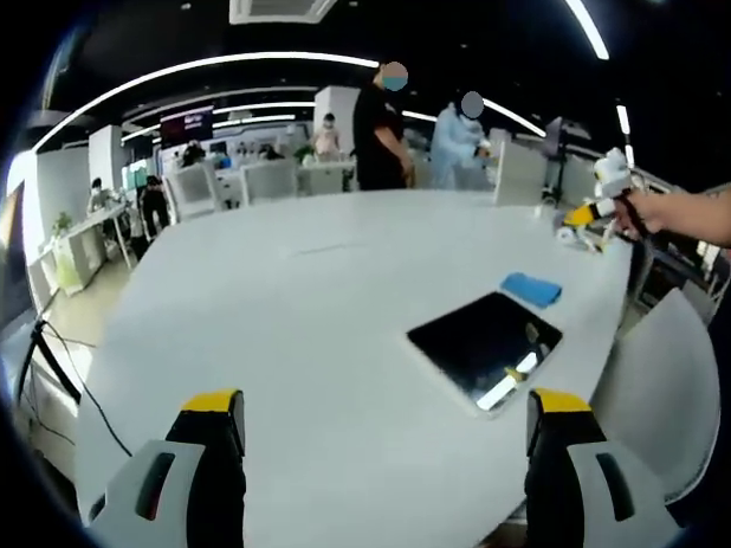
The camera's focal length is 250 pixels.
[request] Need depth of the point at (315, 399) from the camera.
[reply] about 245 millimeters
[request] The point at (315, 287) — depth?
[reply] about 446 millimeters
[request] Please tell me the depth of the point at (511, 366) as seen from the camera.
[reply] about 271 millimeters
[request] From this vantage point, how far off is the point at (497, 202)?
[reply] about 1178 millimeters
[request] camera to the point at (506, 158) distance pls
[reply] about 1055 millimeters
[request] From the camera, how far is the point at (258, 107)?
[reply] about 4657 millimeters
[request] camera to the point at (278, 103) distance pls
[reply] about 4760 millimeters
